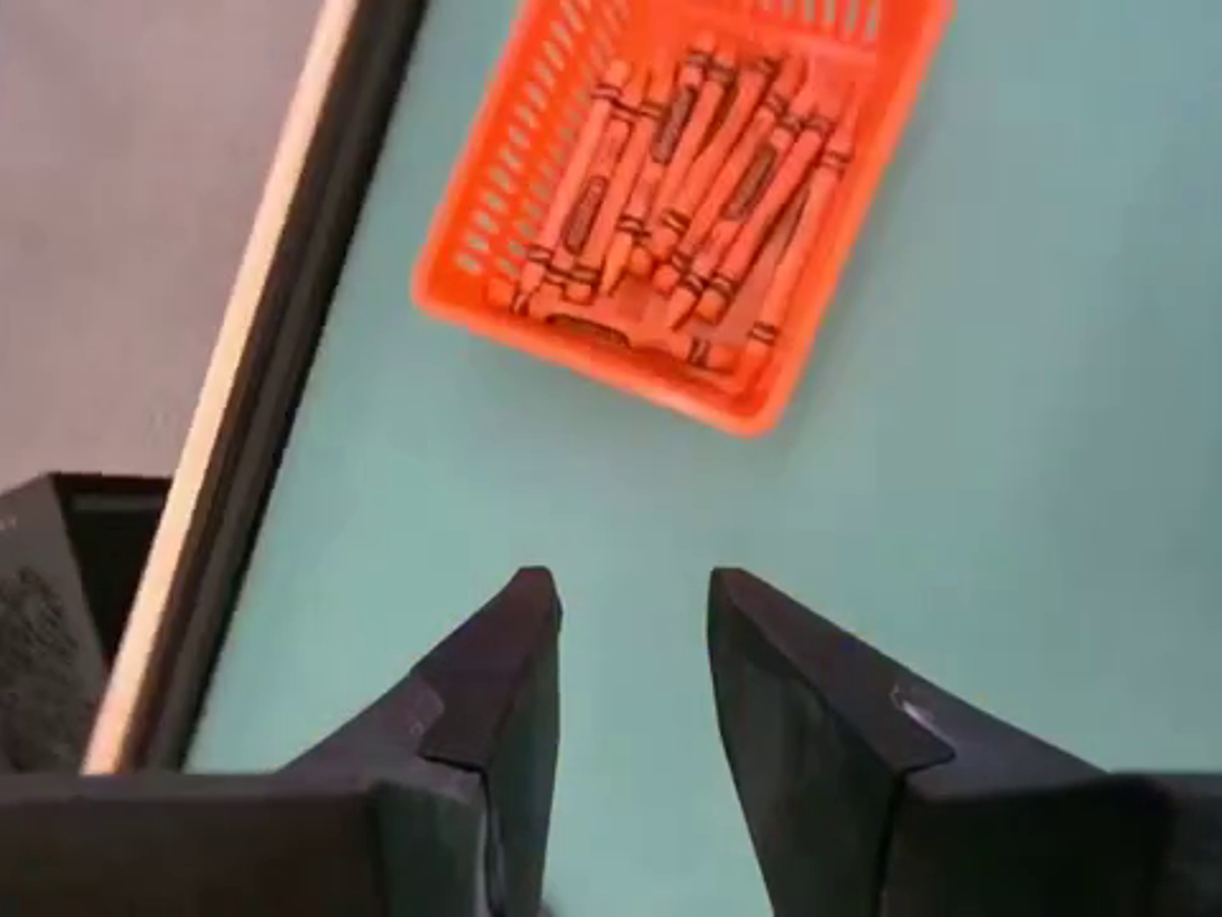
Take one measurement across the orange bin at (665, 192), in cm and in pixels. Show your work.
Physical size ≈ 12.1 cm
Edge pixels: (495, 77), (860, 227)
Size in the image = √((860 − 495)² + (227 − 77)²) = 395 px
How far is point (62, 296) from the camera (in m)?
1.264
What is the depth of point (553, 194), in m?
0.284
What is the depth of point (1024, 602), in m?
0.264
